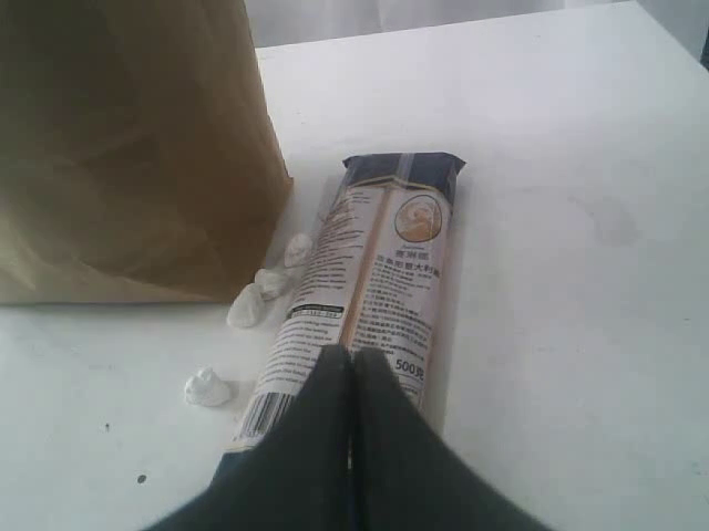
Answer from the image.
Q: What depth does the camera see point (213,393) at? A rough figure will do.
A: Depth: 30 centimetres.
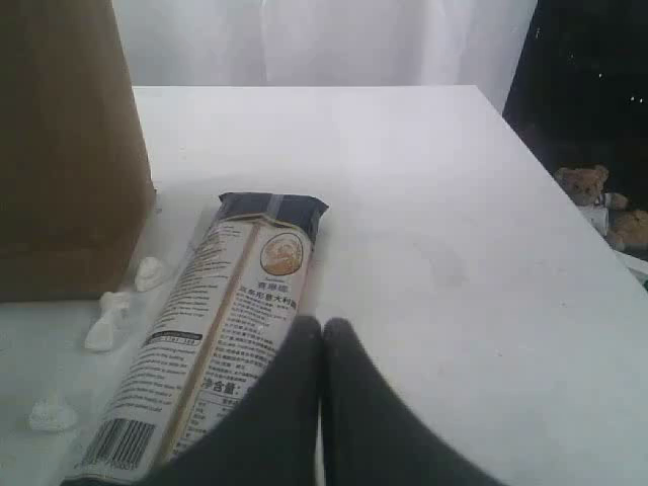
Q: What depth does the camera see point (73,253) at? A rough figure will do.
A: Depth: 32 centimetres.
